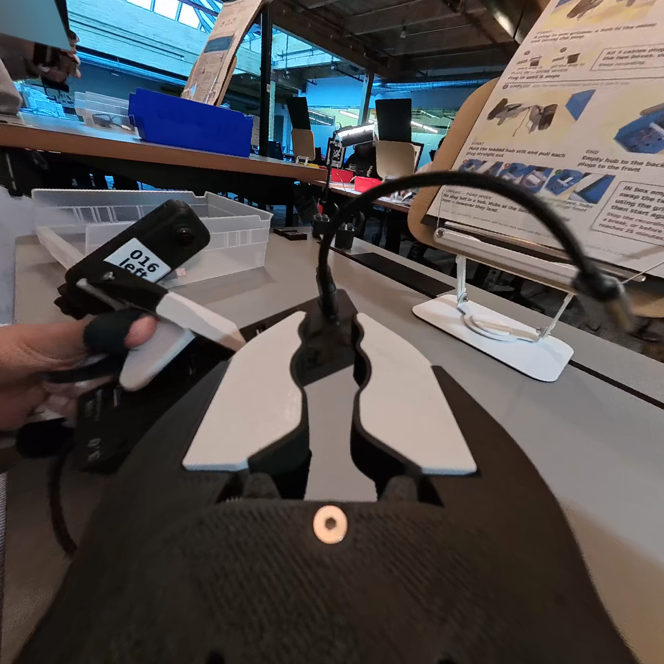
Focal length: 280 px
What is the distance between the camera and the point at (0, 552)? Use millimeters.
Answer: That's 154 mm.
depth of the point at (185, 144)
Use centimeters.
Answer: Approximately 73.5 cm.
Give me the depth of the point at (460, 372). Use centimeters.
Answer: It's 35.7 cm away.
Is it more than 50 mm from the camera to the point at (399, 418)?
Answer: yes
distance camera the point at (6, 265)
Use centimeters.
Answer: Around 54.7 cm.
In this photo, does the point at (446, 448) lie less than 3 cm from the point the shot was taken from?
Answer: no
